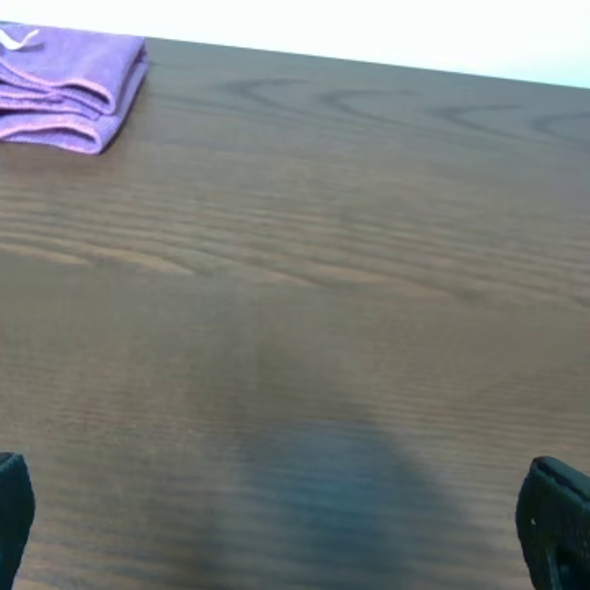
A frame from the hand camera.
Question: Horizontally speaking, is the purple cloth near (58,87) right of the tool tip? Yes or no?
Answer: No.

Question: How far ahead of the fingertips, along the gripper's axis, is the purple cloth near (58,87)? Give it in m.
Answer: 0.334 meters.

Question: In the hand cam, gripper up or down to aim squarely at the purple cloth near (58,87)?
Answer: Up.

